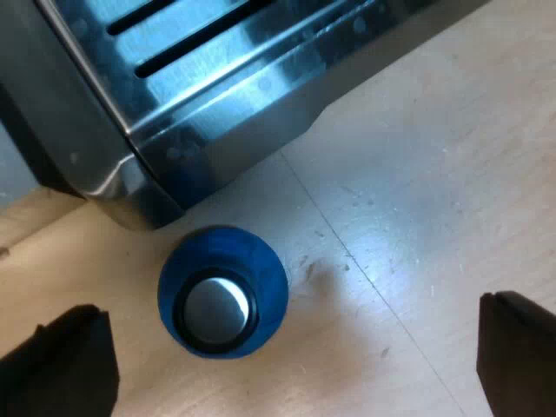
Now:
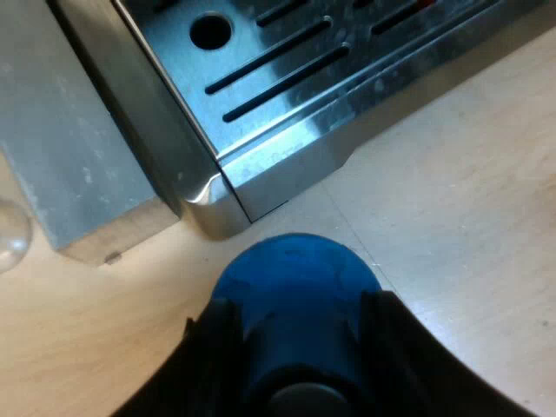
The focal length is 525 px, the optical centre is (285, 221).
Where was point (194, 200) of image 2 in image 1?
[95, 191]
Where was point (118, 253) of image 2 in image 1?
[5, 248]
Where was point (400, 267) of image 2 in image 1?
[378, 256]
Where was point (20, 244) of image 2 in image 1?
out of view
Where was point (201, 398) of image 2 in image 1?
on the gripper
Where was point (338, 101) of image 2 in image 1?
[302, 47]
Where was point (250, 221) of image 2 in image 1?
[183, 208]
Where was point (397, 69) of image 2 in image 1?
[384, 2]
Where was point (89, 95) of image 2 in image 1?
out of view
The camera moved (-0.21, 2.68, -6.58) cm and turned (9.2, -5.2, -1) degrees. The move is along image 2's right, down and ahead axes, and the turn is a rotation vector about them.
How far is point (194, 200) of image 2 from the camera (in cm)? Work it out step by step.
Match in image 1: (95, 191)
Lens distortion: small
With the camera's turn undone = (95, 191) rotated by (-9.2, 5.2, 1) degrees = (147, 272)
Shift in y = 272 − 200 = 72 px
Pixels from centre = 272 − 221 = 51 px
Depth = (focal length × move down − pixels from centre × move ahead) / shift = (525 × 2.68 − 51 × (-6.58)) / 72 = (1407 − (-335.58)) / 72 = 1742.58 / 72 = 24.2 cm
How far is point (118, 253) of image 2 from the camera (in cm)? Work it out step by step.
Match in image 1: (5, 248)
Lens distortion: small
With the camera's turn undone = (5, 248) rotated by (-9.2, 5.2, 1) degrees = (58, 327)
Shift in y = 327 − 253 = 74 px
Pixels from centre = 327 − 221 = 106 px
Depth = (focal length × move down − pixels from centre × move ahead) / shift = (525 × 2.68 − 106 × (-6.58)) / 74 = (1407 − (-697.48)) / 74 = 2104.48 / 74 = 28.4 cm
